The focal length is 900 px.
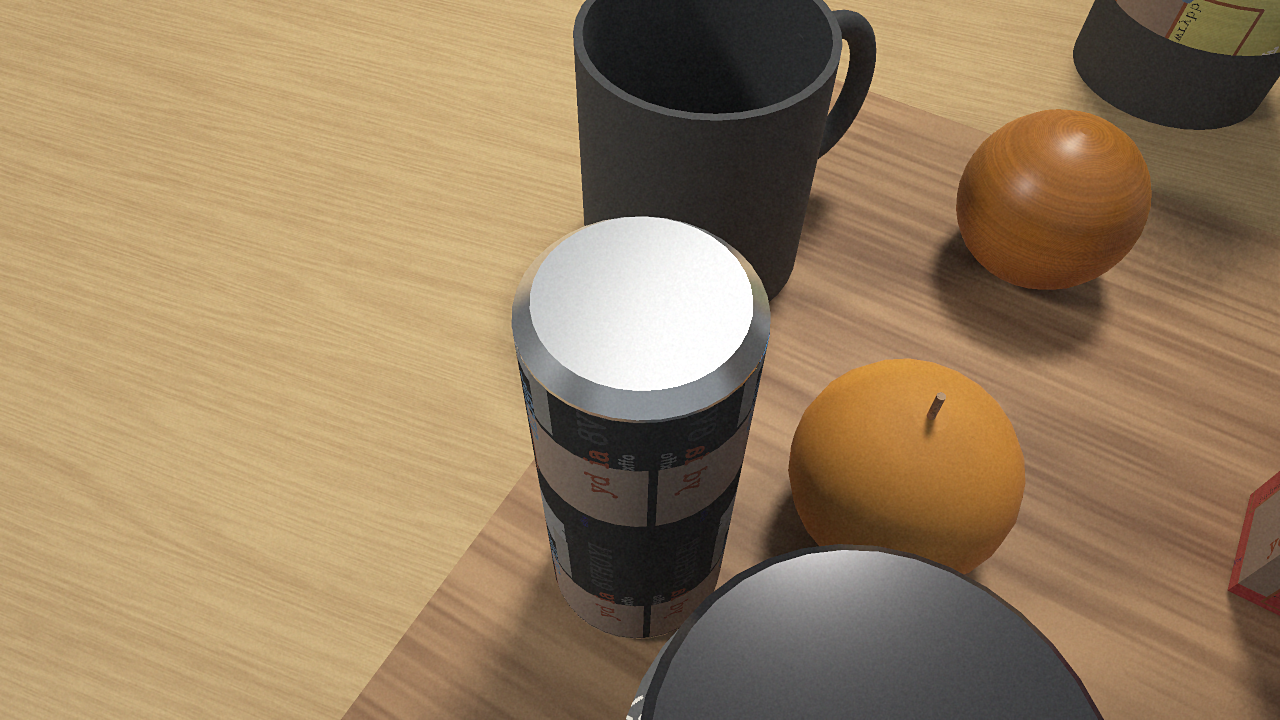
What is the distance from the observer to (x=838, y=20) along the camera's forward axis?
317mm

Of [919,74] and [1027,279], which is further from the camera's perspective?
[919,74]

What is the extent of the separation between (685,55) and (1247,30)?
0.776ft

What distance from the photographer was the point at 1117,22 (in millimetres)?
406

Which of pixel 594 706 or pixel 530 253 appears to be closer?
pixel 594 706

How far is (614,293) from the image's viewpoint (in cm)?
18.2

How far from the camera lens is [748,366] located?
6.93 inches

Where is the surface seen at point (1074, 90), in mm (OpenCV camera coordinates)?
(208, -129, 431)

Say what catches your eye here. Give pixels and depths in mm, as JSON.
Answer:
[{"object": "mug", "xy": [723, 154], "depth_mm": 277}, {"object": "ball", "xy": [1053, 199], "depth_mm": 310}]

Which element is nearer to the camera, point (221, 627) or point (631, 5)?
point (221, 627)

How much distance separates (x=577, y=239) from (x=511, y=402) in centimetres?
14.5

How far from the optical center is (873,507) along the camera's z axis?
24.6 centimetres

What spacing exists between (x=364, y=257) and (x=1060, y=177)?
26.3cm

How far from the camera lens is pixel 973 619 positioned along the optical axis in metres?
0.15

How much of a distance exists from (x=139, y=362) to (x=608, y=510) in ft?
0.74

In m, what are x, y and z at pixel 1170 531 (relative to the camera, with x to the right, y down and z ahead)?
(0.176, 0.057, 0.299)

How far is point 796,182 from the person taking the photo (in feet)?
1.00

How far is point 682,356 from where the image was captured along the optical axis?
17.3cm
